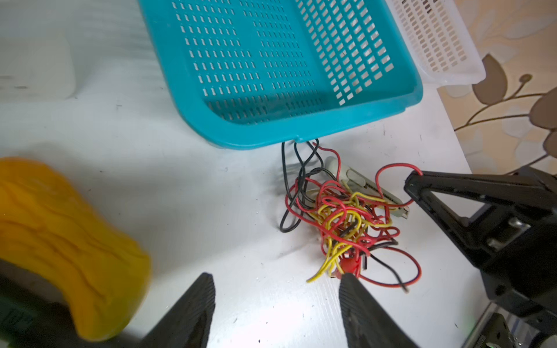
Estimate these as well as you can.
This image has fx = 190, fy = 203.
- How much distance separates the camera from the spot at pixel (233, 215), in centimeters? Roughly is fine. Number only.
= 20
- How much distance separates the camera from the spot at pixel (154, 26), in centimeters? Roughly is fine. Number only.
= 10
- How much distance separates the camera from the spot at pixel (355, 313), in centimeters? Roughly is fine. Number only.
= 8
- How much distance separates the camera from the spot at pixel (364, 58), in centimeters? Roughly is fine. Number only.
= 25
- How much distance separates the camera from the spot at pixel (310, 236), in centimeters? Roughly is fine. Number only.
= 23
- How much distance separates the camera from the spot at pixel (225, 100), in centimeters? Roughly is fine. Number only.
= 22
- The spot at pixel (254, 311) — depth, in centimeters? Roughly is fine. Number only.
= 18
